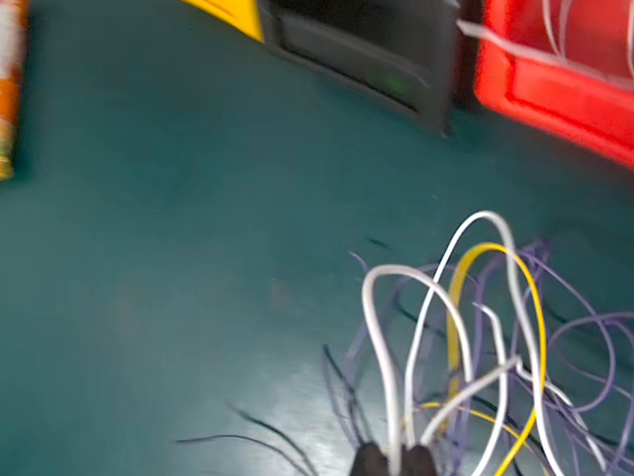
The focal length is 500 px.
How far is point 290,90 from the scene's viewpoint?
31.3 cm

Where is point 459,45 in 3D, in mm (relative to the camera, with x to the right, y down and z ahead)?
(60, -75, 199)

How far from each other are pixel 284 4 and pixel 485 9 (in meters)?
0.111

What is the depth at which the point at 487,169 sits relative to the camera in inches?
9.79

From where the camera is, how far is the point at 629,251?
0.214 meters

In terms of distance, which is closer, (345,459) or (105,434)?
(345,459)

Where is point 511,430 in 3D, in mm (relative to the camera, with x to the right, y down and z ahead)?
(91, 83, 232)

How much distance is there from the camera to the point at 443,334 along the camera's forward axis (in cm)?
25.2

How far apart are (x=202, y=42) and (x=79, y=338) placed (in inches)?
8.12

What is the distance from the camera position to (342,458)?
272mm

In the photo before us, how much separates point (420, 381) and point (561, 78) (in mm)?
150

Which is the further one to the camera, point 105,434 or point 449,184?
point 105,434

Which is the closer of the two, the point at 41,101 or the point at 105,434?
the point at 105,434

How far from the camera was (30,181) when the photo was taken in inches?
16.52

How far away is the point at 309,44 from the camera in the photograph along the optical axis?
0.253 metres

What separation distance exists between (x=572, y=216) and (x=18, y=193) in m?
0.404

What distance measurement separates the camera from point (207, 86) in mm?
345

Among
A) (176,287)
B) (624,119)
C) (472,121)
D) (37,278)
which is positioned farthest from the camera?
(37,278)

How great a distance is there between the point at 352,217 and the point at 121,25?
0.803 ft

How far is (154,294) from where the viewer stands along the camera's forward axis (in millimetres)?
346

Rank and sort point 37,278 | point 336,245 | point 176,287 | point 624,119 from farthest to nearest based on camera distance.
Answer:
1. point 37,278
2. point 176,287
3. point 336,245
4. point 624,119

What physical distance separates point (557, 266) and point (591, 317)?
26mm

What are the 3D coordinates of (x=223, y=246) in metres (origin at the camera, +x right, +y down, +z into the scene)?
(-0.055, 0.003, 0.324)
